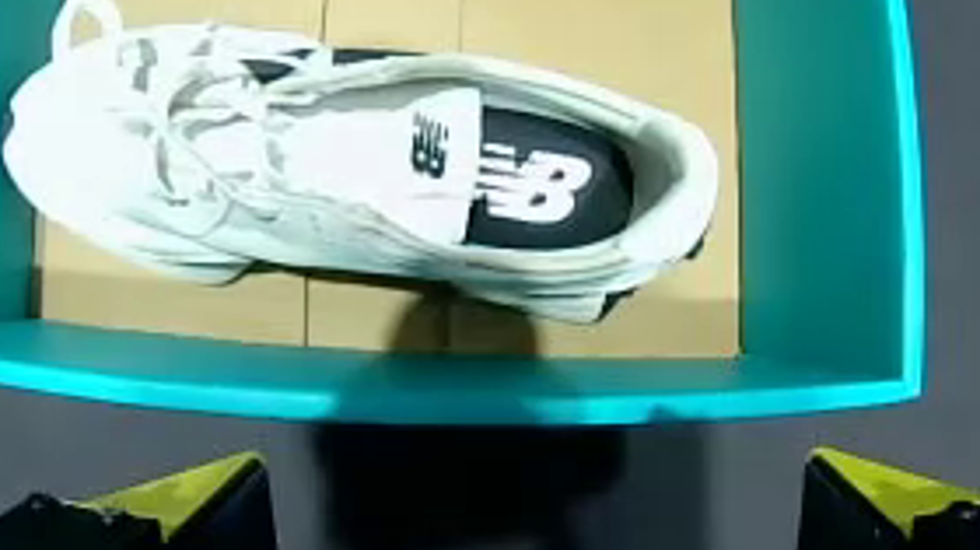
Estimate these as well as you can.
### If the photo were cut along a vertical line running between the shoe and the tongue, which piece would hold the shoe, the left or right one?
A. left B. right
A

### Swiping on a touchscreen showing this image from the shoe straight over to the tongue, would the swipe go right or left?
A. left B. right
B

